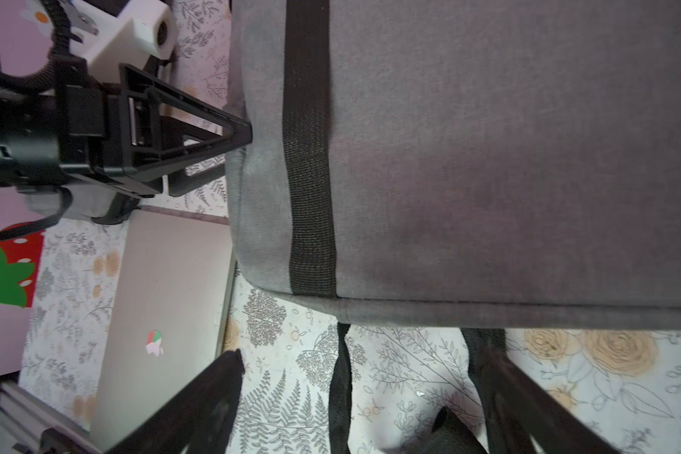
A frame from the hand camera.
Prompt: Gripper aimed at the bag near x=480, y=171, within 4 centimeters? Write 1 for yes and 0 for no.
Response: 0

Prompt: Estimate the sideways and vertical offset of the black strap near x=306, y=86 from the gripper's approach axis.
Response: left by 4 centimeters, up by 9 centimeters

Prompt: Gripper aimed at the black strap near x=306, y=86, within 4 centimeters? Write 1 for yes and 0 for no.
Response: 0

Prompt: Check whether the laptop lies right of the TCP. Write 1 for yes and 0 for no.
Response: 0

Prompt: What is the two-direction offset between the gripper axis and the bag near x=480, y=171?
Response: right by 6 centimeters, up by 5 centimeters

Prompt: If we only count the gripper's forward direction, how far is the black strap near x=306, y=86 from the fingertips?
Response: 12 centimeters

